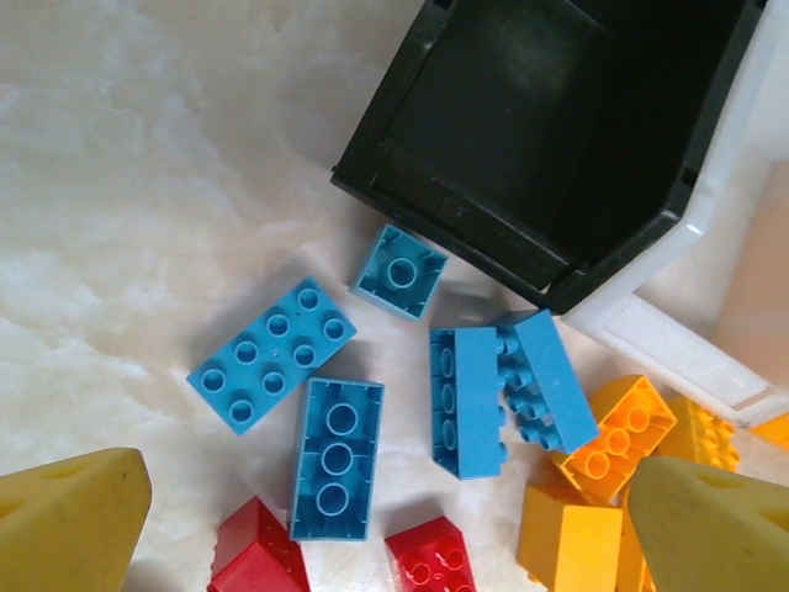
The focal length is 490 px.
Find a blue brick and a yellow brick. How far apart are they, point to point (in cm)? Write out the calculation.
Blue brick: pixel (275, 354), depth: about 19.6 cm
Yellow brick: pixel (568, 549), depth: about 21.1 cm
Offset in the image plane: about 15.3 cm
Depth offset = 21.1 - 19.6 = 1.5 cm
Straight-line distance = sqrt(offset in the image plane^2 + depth offset^2) = sqrt(15.3^2 + 1.5^2) = 15.4 cm
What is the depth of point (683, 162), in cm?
18.5
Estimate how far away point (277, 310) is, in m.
0.197
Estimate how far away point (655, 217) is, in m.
0.184
